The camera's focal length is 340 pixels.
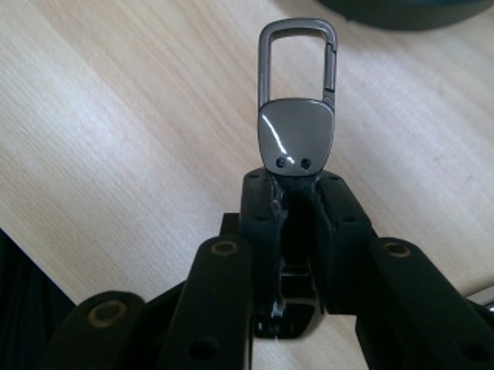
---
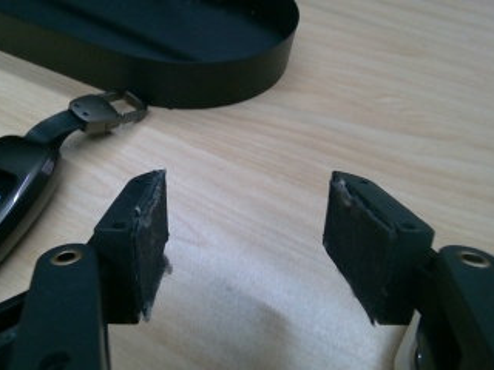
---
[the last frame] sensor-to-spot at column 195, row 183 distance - 16.0 cm
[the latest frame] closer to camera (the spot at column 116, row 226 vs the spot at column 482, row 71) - the spot at column 116, row 226
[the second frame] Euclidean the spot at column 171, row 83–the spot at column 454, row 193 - 15.8 cm
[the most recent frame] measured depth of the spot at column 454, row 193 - 18.0 cm
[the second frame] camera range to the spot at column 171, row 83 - 18.0 cm
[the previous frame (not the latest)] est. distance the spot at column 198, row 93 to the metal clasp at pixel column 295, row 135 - 9.9 cm
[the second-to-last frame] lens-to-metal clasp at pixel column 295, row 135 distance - 8.6 cm
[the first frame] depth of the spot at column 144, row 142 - 17.4 cm
